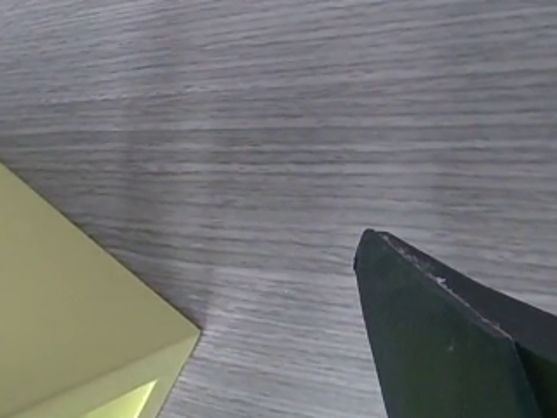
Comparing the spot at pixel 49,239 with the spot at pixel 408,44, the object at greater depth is the spot at pixel 49,239.
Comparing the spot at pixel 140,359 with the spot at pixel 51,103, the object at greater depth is the spot at pixel 51,103.
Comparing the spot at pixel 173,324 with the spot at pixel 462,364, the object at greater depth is the spot at pixel 173,324.
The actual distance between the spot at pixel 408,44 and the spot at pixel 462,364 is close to 11.4 cm.
